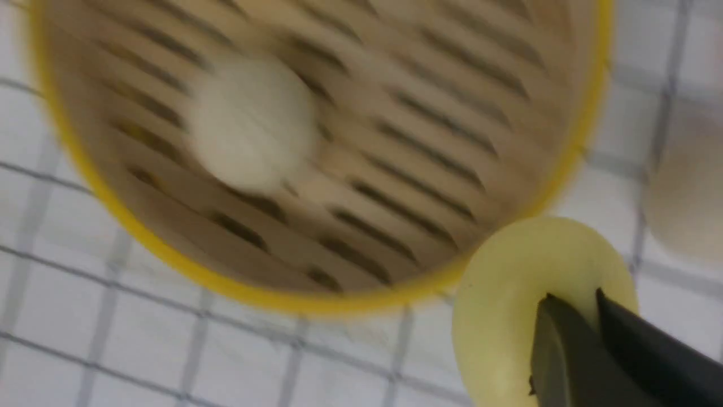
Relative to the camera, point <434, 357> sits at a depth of 24 cm.
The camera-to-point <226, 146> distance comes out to 19 cm.
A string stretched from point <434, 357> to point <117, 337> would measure 16 cm.
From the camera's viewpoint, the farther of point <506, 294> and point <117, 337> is point <117, 337>.
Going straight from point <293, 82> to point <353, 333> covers 12 cm.
